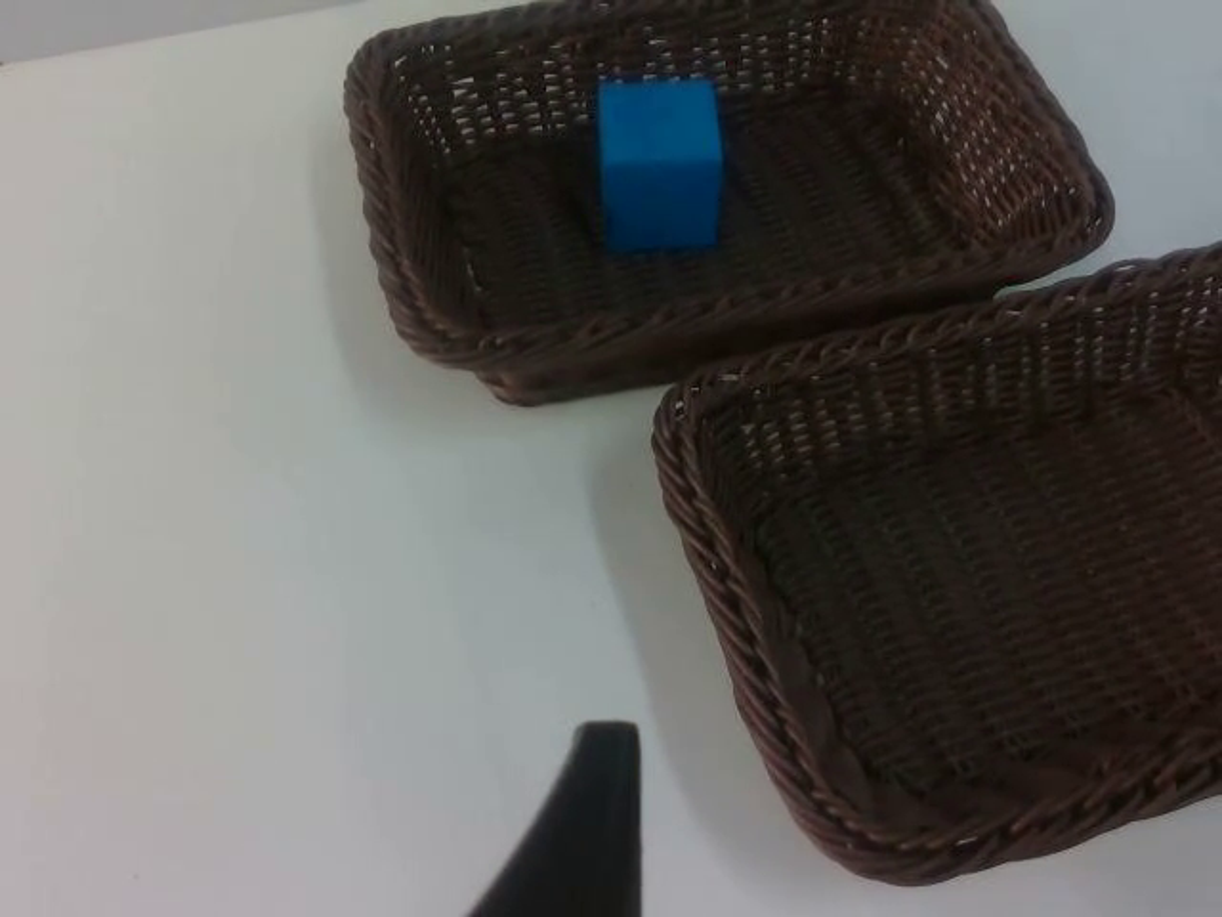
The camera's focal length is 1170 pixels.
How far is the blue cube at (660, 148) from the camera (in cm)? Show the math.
True size ~ 6.8 cm
Edges: (659, 83), (663, 248)
Size in pixels = sqrt((663 - 659)**2 + (248 - 83)**2) = 165 px
Depth = focal length * true size / size in pixels = 1170 * 6.8 / 165 = 48.2 cm
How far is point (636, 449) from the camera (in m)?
0.48
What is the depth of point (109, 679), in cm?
42.8
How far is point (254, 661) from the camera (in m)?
0.43
